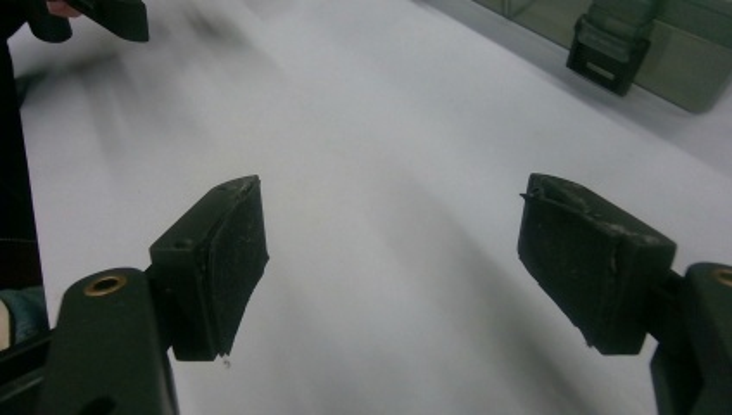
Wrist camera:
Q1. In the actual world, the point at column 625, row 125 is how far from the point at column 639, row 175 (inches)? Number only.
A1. 0.9

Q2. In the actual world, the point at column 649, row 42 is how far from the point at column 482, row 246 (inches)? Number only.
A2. 3.6

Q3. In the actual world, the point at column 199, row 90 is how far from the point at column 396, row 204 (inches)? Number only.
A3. 6.4

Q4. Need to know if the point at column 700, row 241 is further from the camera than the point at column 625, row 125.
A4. no

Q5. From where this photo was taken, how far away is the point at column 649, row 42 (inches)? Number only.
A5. 5.1

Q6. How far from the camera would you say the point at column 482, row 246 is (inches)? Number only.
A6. 5.6

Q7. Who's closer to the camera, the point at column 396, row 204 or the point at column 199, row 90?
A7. point at column 396, row 204

